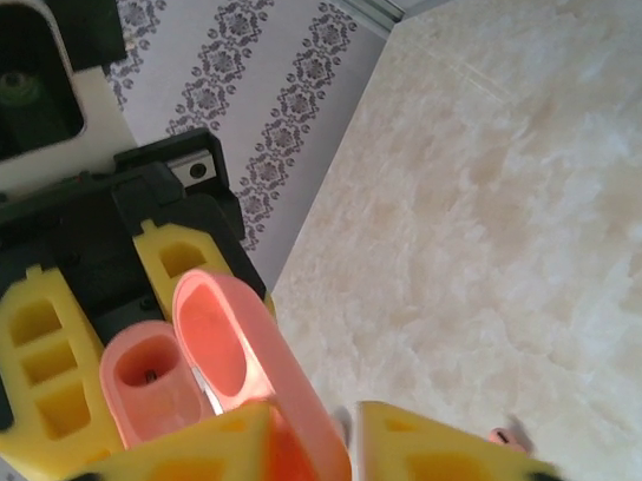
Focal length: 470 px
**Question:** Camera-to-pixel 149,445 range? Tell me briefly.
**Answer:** From the viewpoint of this photo, pixel 149,445 is 7.1 cm away.

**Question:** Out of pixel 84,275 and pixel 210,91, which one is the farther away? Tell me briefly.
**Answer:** Measured from the camera, the farther of pixel 84,275 and pixel 210,91 is pixel 210,91.

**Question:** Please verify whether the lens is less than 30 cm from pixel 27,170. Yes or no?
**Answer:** Yes

